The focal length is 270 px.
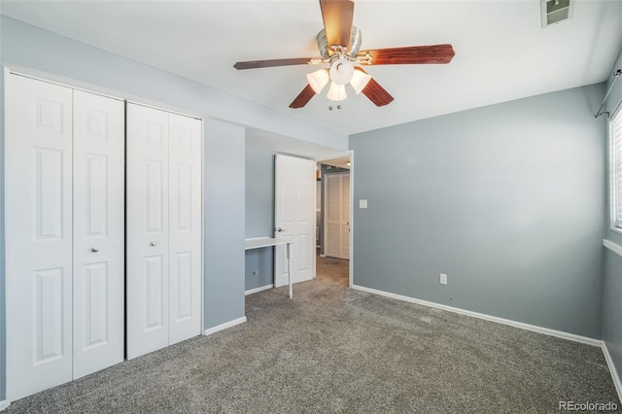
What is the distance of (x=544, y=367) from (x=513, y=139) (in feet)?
6.97

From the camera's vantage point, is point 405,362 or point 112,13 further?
point 405,362

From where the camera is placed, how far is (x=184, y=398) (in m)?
1.77

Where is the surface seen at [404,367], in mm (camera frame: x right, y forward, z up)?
(737, 2117, -1264)

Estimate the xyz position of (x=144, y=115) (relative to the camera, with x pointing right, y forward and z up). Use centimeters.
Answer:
(-139, 225, 77)

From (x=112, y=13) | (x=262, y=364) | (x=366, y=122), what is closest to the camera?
(x=112, y=13)

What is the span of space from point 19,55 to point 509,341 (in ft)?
14.3

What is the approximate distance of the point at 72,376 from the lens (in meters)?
1.93

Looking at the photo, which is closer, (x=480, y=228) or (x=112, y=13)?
(x=112, y=13)

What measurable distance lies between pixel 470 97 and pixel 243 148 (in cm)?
243

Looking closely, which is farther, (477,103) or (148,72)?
(477,103)

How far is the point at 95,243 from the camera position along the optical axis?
6.63 ft

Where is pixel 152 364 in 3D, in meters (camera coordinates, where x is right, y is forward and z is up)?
(-1.26, 2.14, -1.26)

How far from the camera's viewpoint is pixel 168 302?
7.90ft

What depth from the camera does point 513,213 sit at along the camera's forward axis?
284cm

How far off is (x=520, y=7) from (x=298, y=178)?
339cm

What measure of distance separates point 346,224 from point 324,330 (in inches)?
154

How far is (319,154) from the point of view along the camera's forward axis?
4418mm

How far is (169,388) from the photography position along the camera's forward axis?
187 centimetres

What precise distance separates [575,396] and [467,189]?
6.51 feet

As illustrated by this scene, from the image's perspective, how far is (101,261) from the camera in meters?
2.05

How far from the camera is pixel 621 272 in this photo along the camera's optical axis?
1.86 metres

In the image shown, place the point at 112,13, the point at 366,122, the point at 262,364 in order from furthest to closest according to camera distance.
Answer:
the point at 366,122
the point at 262,364
the point at 112,13
